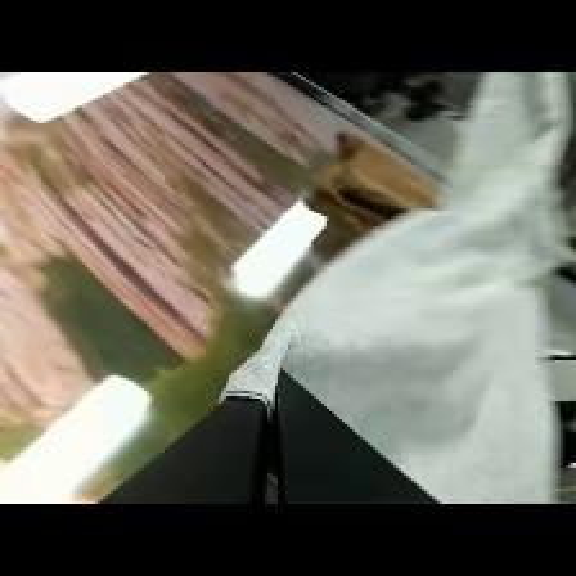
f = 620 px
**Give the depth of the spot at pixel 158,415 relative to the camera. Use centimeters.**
I'd estimate 64.5 cm.

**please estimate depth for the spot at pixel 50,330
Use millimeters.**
Roughly 660 mm from the viewpoint.

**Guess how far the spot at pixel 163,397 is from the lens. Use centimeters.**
Estimated at 66.1 cm.

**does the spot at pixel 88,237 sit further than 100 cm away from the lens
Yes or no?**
no

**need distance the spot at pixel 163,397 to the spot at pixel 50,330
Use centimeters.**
Just about 14.1 cm.

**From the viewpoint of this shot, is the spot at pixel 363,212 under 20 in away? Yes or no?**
no

